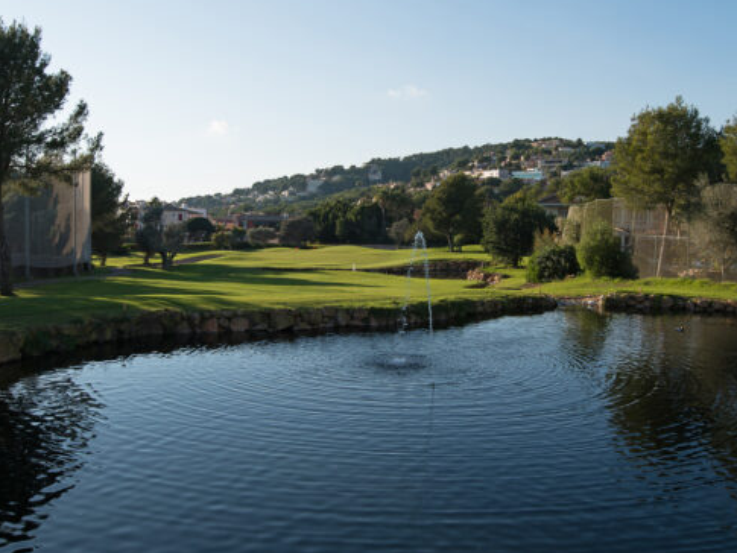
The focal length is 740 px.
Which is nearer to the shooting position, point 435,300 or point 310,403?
point 310,403

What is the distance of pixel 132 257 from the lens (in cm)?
5992

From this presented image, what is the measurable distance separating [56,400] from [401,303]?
1286 centimetres

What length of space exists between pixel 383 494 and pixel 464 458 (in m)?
1.81

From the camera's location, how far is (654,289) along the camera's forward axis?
30843mm

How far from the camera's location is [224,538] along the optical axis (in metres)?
7.62

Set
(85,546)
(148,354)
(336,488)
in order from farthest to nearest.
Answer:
(148,354) → (336,488) → (85,546)

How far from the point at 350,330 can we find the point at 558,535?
14.5 metres

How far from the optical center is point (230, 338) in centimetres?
2073

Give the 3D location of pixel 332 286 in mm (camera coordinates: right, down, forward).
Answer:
(-1471, 360, 30221)

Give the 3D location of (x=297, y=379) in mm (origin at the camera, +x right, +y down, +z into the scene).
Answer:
(-1436, 2053, 15094)

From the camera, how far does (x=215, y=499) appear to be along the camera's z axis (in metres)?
8.66

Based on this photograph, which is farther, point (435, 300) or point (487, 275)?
point (487, 275)

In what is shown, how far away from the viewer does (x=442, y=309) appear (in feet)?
82.4

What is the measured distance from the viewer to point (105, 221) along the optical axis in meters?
49.1

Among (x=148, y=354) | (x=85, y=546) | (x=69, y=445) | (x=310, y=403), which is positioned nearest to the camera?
(x=85, y=546)

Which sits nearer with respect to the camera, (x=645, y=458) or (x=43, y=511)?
(x=43, y=511)

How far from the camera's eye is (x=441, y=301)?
85.0 ft

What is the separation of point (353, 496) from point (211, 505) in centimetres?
160

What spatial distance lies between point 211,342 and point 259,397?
6810 millimetres

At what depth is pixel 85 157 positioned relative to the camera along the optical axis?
3003cm

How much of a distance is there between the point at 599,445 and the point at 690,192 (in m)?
28.9

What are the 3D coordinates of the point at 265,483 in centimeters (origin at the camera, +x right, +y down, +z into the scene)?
(-125, 250, 912)
